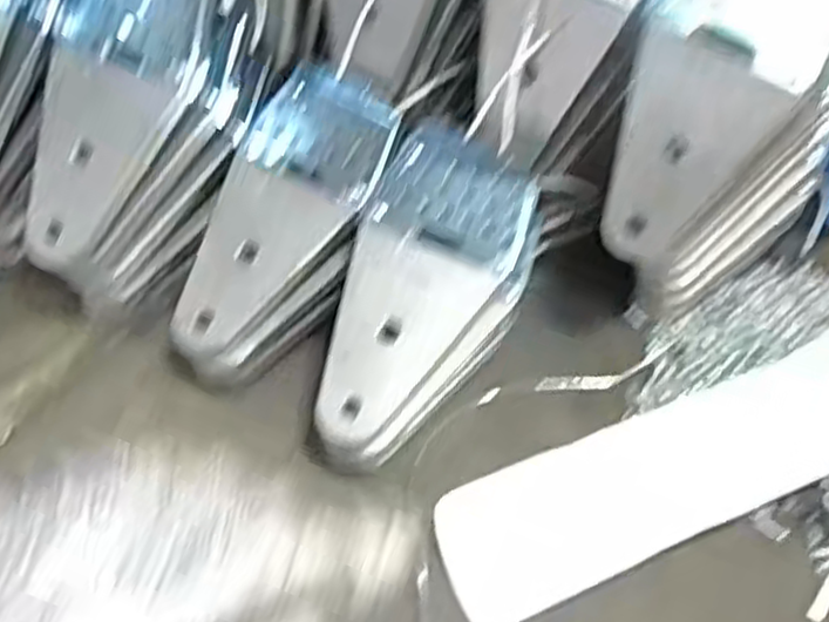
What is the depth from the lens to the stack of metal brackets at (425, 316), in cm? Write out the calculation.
Edges: (481, 145), (354, 472)
Actual size parallel to the image plane ~ 16.1 cm
Apparent size = sqrt((481 - 354)**2 + (472 - 145)**2) = 351 px
Focal length ~ 870 px
Distance from the camera = focal length * actual size / apparent size = 870 * 16.1 / 351 = 39.9 cm
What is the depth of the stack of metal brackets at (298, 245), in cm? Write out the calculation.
Edges: (343, 77), (222, 386)
Actual size parallel to the image plane ~ 15.5 cm
Apparent size = sqrt((343 - 222)**2 + (386 - 77)**2) = 332 px
Distance from the camera = focal length * actual size / apparent size = 870 * 15.5 / 332 = 40.6 cm
